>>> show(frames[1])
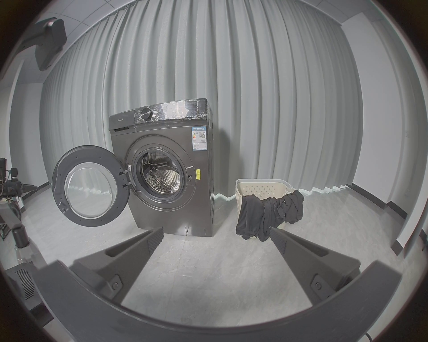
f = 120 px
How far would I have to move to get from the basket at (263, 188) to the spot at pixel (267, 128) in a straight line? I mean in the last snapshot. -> Approx. 23.2 inches.
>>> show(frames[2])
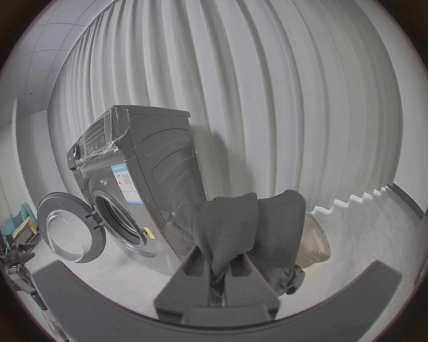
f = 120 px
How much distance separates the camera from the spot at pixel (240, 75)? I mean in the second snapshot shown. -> Approx. 22.2 inches.
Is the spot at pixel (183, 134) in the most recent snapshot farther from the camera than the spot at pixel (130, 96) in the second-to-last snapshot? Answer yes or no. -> No.
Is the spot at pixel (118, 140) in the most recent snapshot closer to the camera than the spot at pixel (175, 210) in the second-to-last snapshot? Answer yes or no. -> Yes.
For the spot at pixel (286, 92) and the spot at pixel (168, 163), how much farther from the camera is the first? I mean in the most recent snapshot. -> Approx. 5.8 inches.
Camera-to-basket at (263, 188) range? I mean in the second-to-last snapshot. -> Approx. 33.1 inches.
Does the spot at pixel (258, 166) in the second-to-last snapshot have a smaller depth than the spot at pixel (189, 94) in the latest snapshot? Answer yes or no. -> No.
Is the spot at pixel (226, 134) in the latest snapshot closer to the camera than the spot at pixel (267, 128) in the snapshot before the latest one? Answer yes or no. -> Yes.
